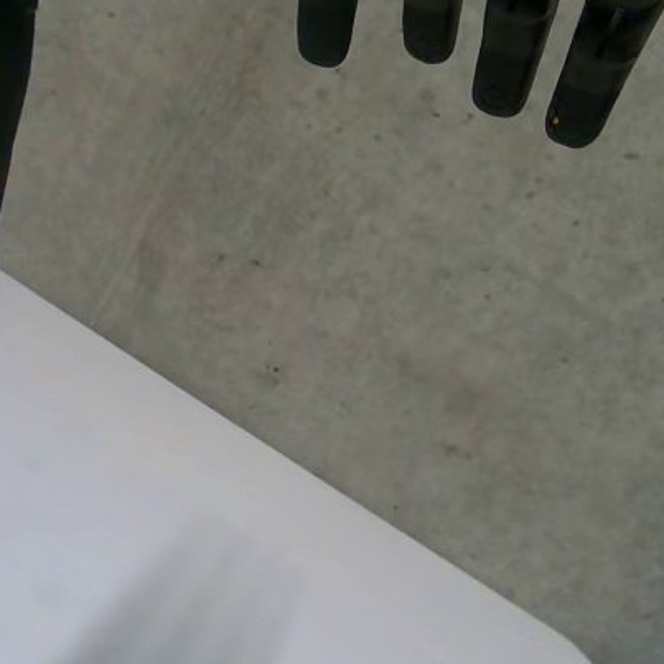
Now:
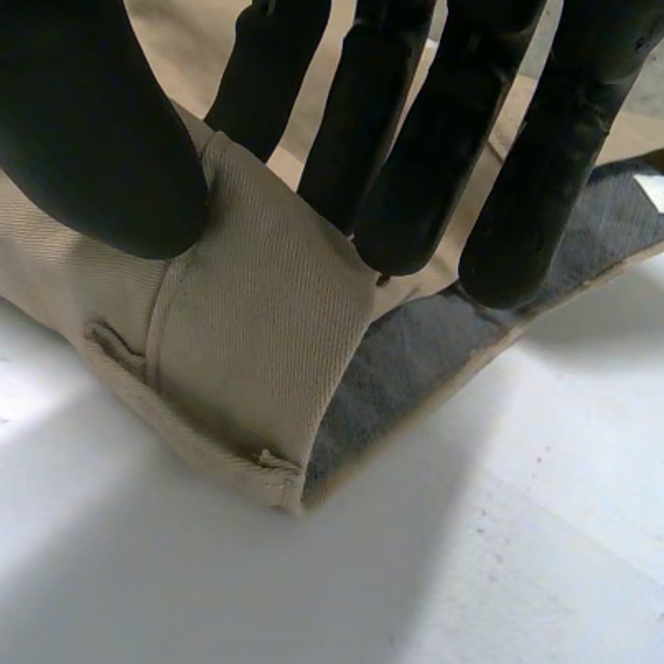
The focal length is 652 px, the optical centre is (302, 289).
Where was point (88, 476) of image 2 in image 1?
out of view
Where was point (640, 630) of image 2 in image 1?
out of view
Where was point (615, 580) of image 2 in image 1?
out of view
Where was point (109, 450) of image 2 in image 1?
out of view
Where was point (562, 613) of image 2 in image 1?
out of view
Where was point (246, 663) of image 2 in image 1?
out of view
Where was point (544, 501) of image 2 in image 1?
out of view
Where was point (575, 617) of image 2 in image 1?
out of view
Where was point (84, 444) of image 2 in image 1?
out of view
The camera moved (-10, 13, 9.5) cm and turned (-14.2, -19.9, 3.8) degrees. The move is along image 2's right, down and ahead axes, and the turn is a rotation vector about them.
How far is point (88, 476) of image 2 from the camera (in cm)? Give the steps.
Match in image 1: out of view, so can't triangulate
Estimated depth ≈ 15.4 cm
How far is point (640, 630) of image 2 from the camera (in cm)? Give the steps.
Match in image 1: out of view, so can't triangulate
Estimated depth ≈ 16.6 cm
